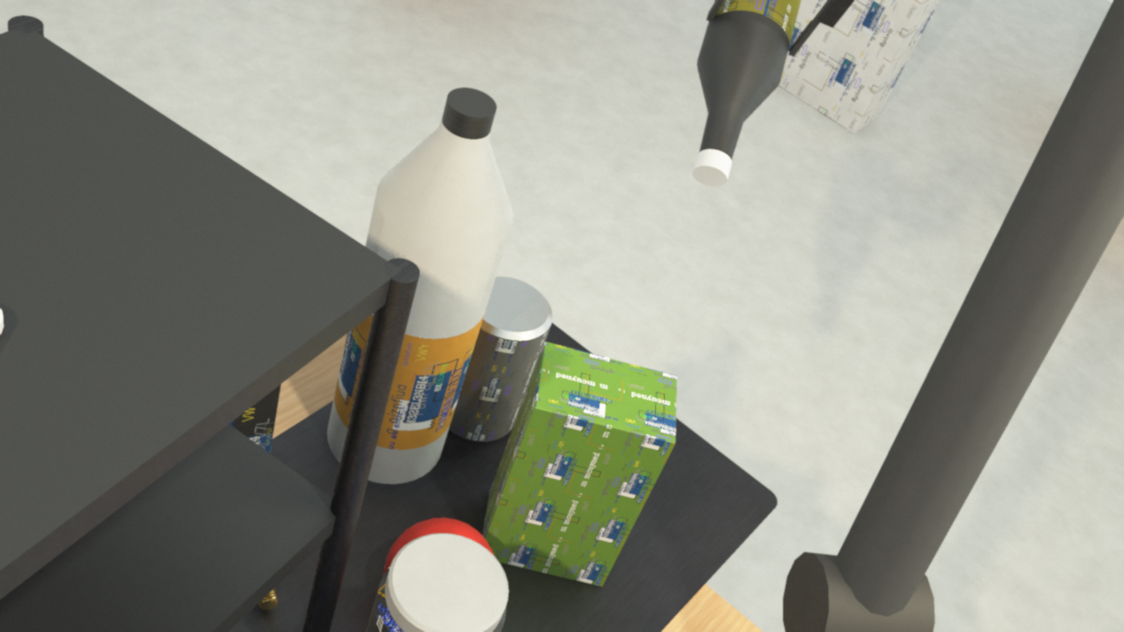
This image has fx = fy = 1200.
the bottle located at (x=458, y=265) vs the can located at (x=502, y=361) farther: the can
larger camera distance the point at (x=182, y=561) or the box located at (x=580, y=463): the box located at (x=580, y=463)
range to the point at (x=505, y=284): 892 millimetres
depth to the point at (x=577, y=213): 2731 millimetres
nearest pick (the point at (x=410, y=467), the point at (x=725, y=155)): the point at (x=410, y=467)
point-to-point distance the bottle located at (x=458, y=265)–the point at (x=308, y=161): 1952 millimetres
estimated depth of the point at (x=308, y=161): 2609 millimetres
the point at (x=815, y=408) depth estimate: 2473 millimetres
